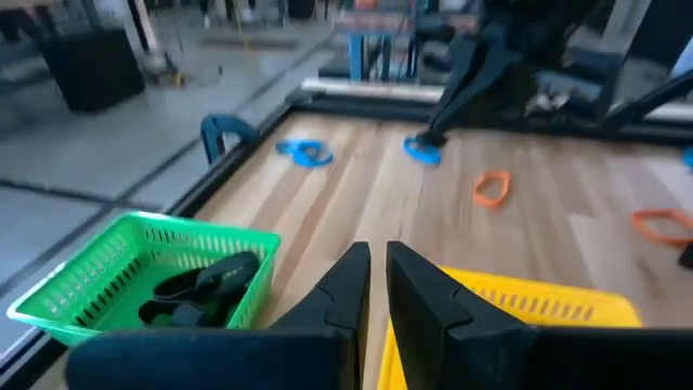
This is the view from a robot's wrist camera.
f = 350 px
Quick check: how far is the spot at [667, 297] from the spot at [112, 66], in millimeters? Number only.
3793
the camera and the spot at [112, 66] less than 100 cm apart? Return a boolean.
false
